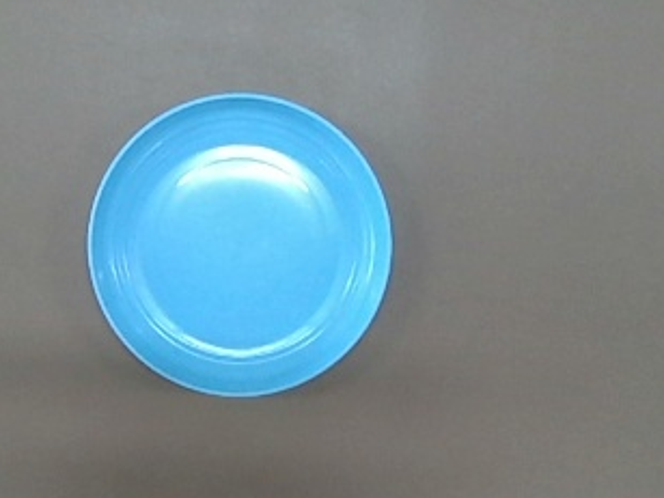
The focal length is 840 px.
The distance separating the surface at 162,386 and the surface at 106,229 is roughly 117 mm.
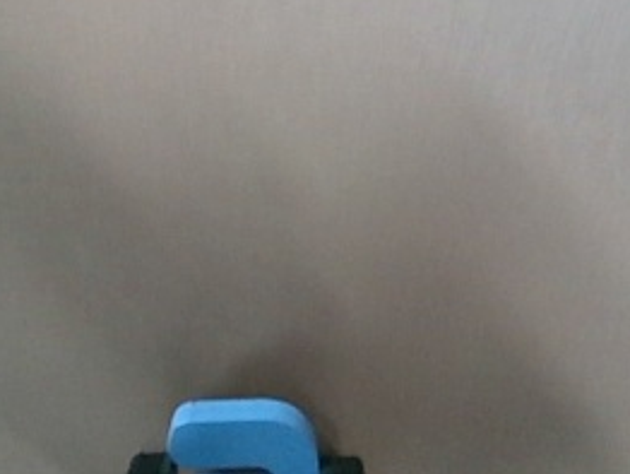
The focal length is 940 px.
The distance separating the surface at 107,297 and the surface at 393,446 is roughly 56 mm.
